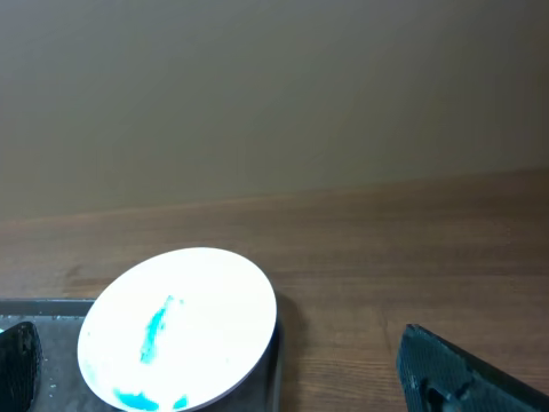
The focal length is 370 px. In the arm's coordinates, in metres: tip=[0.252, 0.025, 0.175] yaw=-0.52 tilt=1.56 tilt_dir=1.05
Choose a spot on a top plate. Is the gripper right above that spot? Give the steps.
Top plate: pixel (178, 327)
Where the gripper would land: below the picture
Offset right in the picture ≈ -0.071 m
Offset up in the picture ≈ 0.200 m
Picture right, in the arm's axes = (cos(yaw), sin(yaw)) = (cos(-0.52), sin(-0.52)) = (0.868, -0.497)
Picture up, in the arm's axes = (-sin(yaw), cos(yaw)) = (0.497, 0.868)
Move = offset right · picture right + offset up · picture up = -0.071 · (0.868, -0.497) + 0.200 · (0.497, 0.868) = (0.038, 0.209) m
New position = tip + move = (0.252, 0.025) + (0.038, 0.209) = (0.290, 0.234) m
Distance to move = √(0.038² + 0.209²) = 0.212 m
Lined up (within 0.02 m)? 0.212 ≥ 0.02, so no
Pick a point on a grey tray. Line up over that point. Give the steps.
Grey tray: pixel (56, 315)
Where the gripper would land: below the picture
Offset right in the picture ≈ -0.221 m
Offset up in the picture ≈ 0.256 m
Picture right, in the arm's axes = (cos(yaw), sin(yaw)) = (cos(-0.52), sin(-0.52)) = (0.868, -0.497)
Picture up, in the arm's axes = (-sin(yaw), cos(yaw)) = (0.497, 0.868)
Move = offset right · picture right + offset up · picture up = -0.221 · (0.868, -0.497) + 0.256 · (0.497, 0.868) = (-0.065, 0.332) m
New position = tip + move = (0.252, 0.025) + (-0.065, 0.332) = (0.187, 0.357) m
Distance to move = √((-0.065)² + 0.332²) = 0.338 m
Lined up to begin with (within 0.02 m)? 0.338 ≥ 0.02, so no
